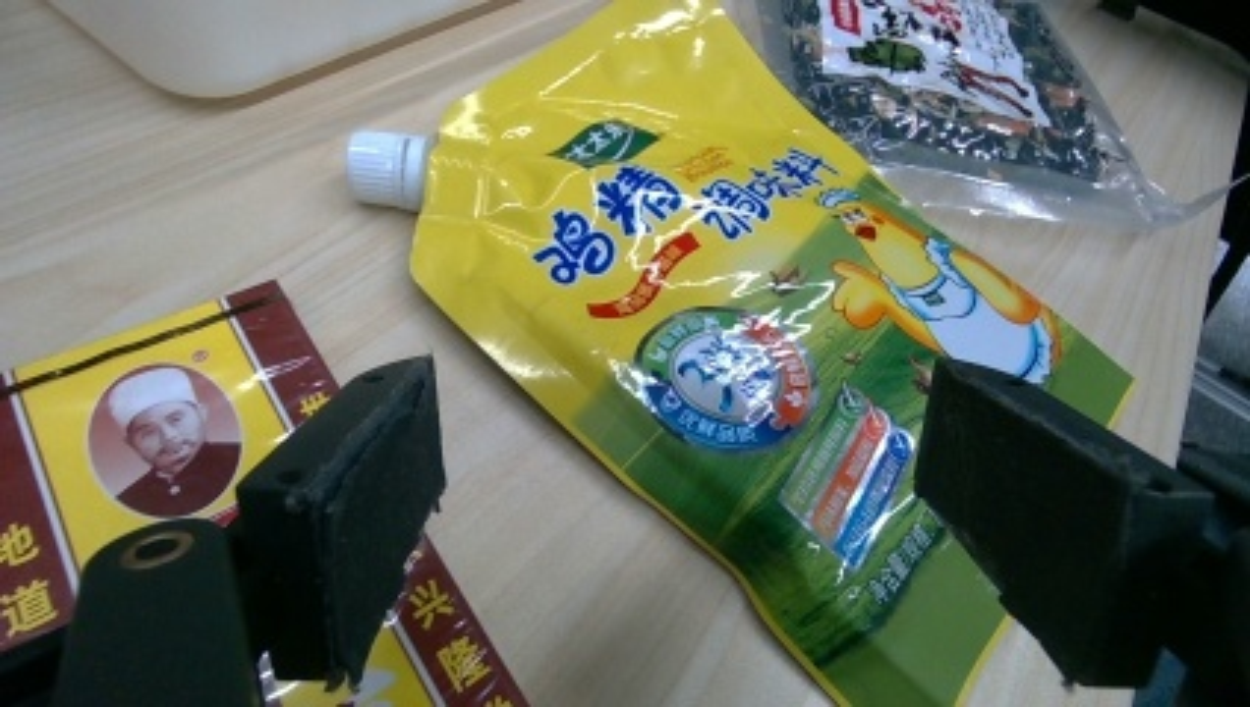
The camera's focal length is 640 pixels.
A gripper closing on the white cap needs an opening of about 2.0 cm.
The range from the camera to the pouch is 15.5 cm.
Between the packet and the white cap, the one that lies farther from the camera is the white cap.
